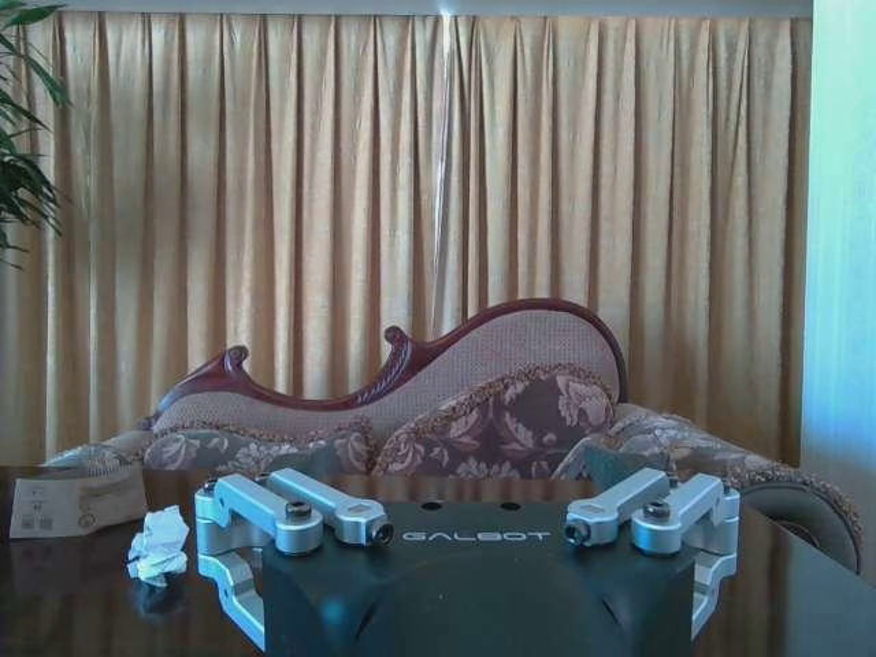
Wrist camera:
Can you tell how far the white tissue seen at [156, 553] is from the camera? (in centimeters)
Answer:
41.7 cm.
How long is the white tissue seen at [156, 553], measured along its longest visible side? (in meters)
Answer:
0.061 m.
